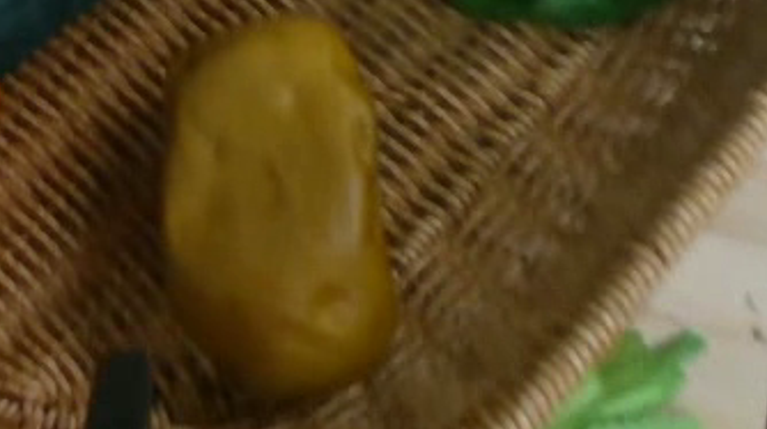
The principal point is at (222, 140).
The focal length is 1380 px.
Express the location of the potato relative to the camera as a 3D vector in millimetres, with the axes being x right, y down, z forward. (14, 14, 316)
